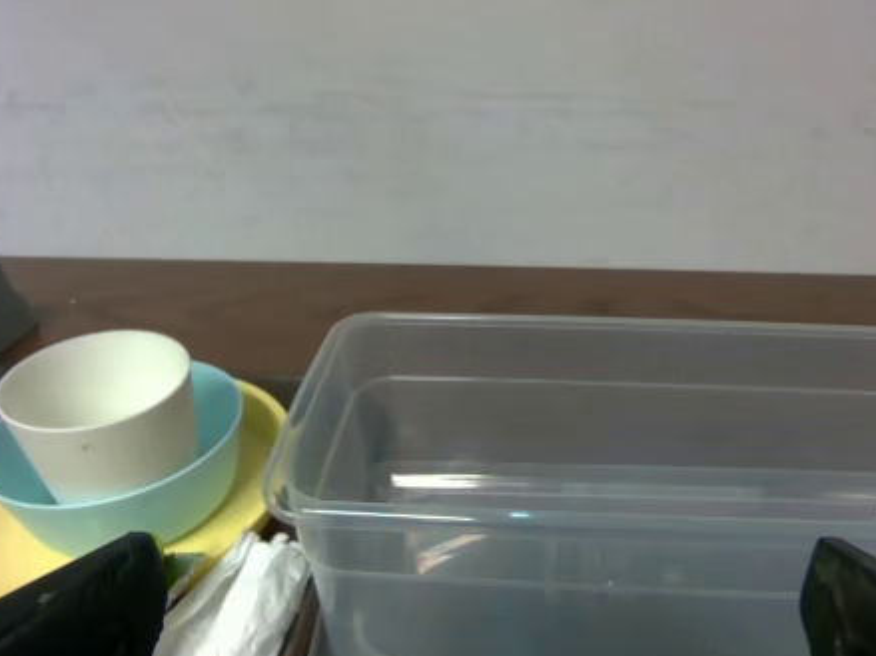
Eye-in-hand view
Question: In a left-right mirrored copy of this photo, which side shows the cup, right or left? Return JSON.
Answer: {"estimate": "right"}

Question: Sideways bump of the cup with the gripper: trailing edge is left or right, camera view? Return JSON.
Answer: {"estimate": "right"}

